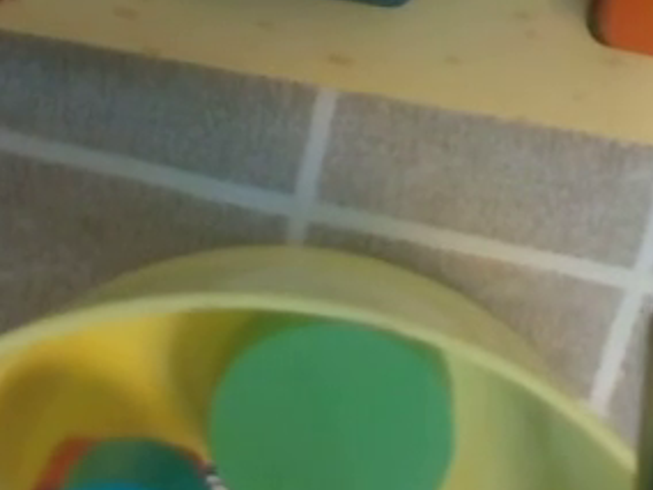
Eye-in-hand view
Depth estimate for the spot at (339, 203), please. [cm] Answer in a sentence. The spot at (339, 203) sits about 19.3 cm away.
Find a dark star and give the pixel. I'd need a view that shows the dark star, and this one doesn't.
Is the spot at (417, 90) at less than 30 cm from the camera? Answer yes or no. Yes.
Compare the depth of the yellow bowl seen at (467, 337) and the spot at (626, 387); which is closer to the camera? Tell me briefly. Should be the yellow bowl seen at (467, 337).
